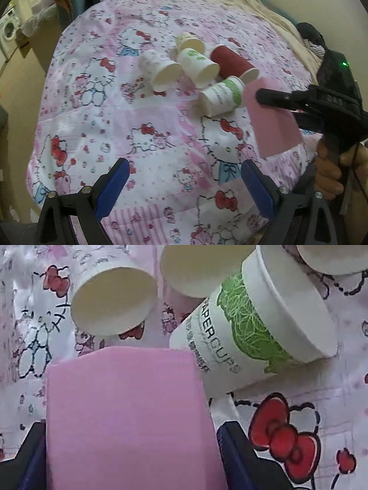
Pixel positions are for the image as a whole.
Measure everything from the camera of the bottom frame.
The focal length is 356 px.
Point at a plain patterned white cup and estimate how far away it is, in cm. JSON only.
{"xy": [110, 285], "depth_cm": 26.6}
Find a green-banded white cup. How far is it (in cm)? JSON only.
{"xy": [257, 325], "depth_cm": 16.2}
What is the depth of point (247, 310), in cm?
16.5
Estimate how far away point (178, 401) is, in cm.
9.4
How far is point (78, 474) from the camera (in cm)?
8.6
